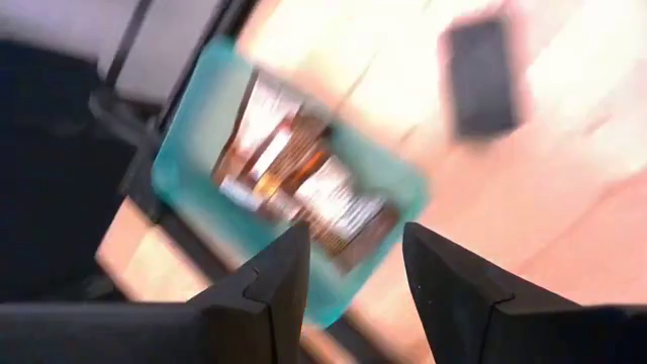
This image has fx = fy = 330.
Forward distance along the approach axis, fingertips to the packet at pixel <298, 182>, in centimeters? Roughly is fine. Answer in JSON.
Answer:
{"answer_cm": 14}
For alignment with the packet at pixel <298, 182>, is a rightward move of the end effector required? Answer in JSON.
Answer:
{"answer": false}
